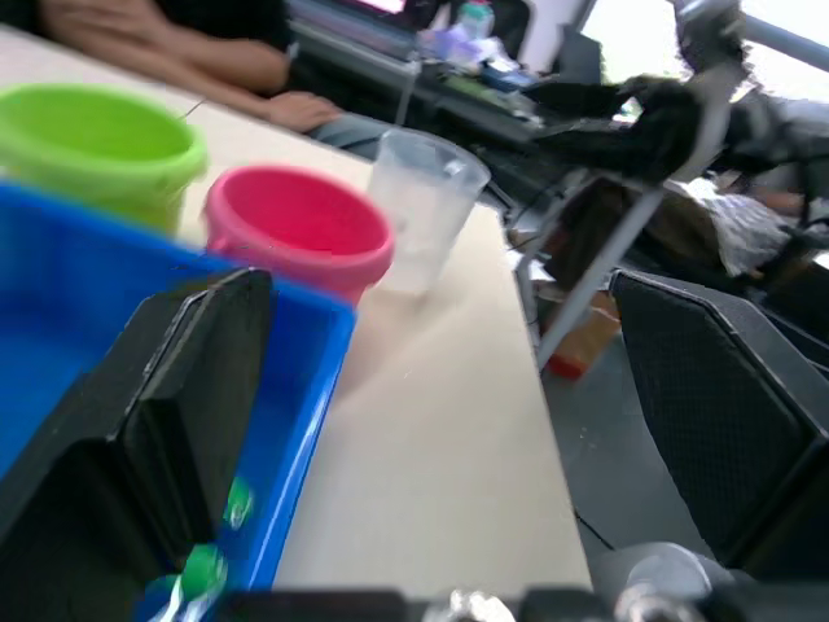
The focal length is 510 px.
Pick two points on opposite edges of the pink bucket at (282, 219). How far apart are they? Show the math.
Actual span ≈ 10.8 cm
Opposite edges: (209, 192), (391, 260)
Apparent span = √((391 - 209)² + (260 - 192)²) = 194 px
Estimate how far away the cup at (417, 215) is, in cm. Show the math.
Actual span ≈ 8.0 cm
Opposite edges: (369, 190), (456, 235)
Apparent span = √((456 - 369)² + (235 - 190)²) = 98 px
Depth = focal length · actual span / apparent span = 510 · 8.0 / 98 = 41.6 cm
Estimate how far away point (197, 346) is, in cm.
6.4
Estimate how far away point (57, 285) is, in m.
0.27
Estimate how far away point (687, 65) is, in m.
0.34
